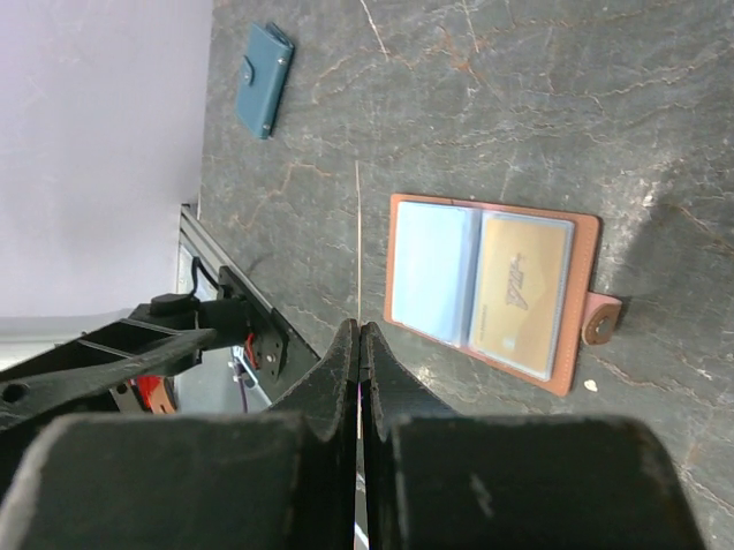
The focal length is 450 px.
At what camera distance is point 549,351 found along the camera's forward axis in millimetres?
262

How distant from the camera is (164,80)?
0.686 m

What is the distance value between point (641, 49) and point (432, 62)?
140mm

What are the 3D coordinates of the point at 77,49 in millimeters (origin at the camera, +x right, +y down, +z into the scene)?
(-394, -308, 609)

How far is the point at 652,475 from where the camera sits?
0.031 m

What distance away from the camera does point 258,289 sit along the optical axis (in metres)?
0.580

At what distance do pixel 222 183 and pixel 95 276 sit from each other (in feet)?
1.022

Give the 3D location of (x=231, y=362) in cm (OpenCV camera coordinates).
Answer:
(-19.8, 12.8, 65.6)

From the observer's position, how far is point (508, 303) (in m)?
0.280

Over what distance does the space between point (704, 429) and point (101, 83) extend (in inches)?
30.46

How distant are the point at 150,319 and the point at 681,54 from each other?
0.493 metres

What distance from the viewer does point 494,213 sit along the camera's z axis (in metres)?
0.285

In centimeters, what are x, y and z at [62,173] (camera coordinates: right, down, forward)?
(-45.2, -15.1, 66.4)

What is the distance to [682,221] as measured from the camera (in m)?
0.210

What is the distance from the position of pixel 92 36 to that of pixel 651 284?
72.7 centimetres

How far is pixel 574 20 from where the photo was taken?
24.0 cm

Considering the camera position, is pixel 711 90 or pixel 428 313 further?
pixel 428 313

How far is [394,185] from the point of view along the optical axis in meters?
0.362

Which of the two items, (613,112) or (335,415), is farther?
(613,112)

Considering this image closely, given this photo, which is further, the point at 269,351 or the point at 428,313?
the point at 269,351

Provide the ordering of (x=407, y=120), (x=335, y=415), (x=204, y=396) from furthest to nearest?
(x=204, y=396) → (x=407, y=120) → (x=335, y=415)

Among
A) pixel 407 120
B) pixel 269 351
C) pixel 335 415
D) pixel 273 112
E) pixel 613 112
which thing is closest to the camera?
pixel 335 415

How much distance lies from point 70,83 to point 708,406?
777mm
